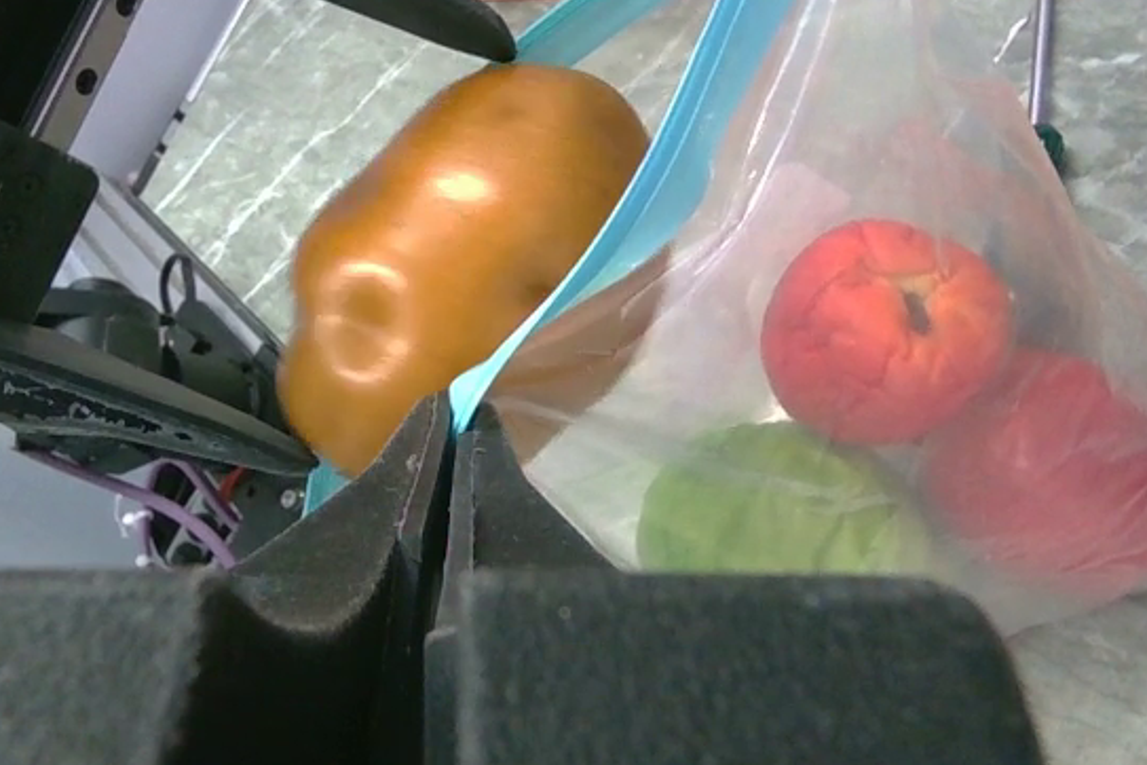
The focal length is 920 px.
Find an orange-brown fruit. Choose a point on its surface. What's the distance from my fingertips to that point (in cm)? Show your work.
Where the fingertips would meet: pixel (456, 418), depth ≈ 14.9 cm
Orange-brown fruit: pixel (446, 241), depth ≈ 15.4 cm
Forward = object depth - fingertip depth = 15.4 - 14.9 = 0.5 cm
Right of the fingertips ≈ -0.2 cm
Down from the fingertips ≈ -2.9 cm
Total distance = √(forward² + right² + down²) = √(0.5² + (-0.2)² + (-2.9)²) = 2.9 cm
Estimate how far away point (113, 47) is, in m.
0.204
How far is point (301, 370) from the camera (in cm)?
16.5
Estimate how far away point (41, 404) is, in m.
0.156
